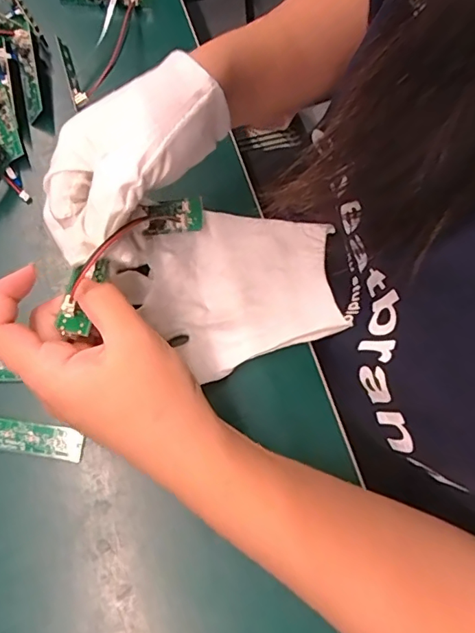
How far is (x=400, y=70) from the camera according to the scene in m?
0.220

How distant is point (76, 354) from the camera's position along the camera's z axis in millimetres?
216

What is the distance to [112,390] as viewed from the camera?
8.25 inches

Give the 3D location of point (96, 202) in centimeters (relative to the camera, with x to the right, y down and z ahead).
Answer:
(-6.9, -5.6, 22.8)

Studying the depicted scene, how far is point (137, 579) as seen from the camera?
0.273m

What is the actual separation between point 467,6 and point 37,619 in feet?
1.128

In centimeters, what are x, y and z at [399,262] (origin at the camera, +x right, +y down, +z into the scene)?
(7.7, -2.8, 25.2)

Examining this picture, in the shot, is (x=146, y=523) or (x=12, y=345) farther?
(x=146, y=523)

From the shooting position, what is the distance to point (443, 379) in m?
0.238

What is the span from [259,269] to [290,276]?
0.066 feet

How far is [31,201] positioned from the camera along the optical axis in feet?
1.094

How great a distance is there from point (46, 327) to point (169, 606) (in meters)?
0.157

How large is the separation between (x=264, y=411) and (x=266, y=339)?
0.042m

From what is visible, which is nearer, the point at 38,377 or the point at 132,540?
the point at 38,377

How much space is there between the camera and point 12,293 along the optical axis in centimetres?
21.8

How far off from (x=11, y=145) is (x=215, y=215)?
0.535ft

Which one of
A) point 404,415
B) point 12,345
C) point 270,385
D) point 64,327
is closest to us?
point 12,345

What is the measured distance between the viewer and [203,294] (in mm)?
318

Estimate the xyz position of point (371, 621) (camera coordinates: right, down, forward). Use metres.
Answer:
(0.051, 0.120, 0.223)

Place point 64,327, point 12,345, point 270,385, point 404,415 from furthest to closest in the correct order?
point 270,385 → point 404,415 → point 64,327 → point 12,345

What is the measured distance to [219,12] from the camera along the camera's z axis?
1.159 meters

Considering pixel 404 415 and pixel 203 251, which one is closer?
pixel 404 415

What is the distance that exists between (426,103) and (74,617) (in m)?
0.300
